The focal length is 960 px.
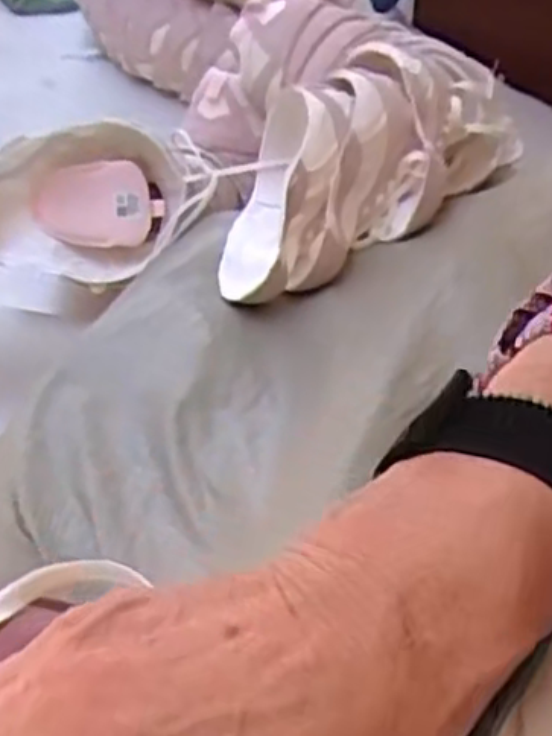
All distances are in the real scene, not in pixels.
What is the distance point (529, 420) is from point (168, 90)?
1.36m

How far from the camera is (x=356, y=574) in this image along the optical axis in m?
0.20

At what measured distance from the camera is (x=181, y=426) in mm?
689

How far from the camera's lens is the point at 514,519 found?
20.3cm

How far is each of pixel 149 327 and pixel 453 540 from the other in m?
0.59

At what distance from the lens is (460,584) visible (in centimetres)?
19.4

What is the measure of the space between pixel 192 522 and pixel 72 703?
444mm

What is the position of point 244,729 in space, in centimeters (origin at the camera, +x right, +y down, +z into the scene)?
(-0.6, 6.8, 17.7)

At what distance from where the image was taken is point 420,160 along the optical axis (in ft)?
2.70

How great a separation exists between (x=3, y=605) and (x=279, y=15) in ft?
2.95

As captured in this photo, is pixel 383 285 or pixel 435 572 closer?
pixel 435 572

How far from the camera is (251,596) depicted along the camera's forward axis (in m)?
0.20

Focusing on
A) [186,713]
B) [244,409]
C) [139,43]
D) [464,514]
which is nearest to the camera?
[186,713]

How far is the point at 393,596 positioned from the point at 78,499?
0.48 m

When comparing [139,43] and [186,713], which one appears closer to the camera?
[186,713]

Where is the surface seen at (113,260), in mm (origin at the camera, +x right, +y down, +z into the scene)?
(-165, -107, 972)

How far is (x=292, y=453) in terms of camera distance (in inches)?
25.48

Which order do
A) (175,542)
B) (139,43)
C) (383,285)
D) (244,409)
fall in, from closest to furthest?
(175,542) < (244,409) < (383,285) < (139,43)

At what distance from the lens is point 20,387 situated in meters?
0.94

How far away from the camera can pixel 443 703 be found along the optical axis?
18.8 centimetres

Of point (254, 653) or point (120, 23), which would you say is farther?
point (120, 23)

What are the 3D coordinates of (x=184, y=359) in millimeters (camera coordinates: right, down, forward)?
(-70, -6, 736)

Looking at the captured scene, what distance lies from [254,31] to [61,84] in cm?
58.7
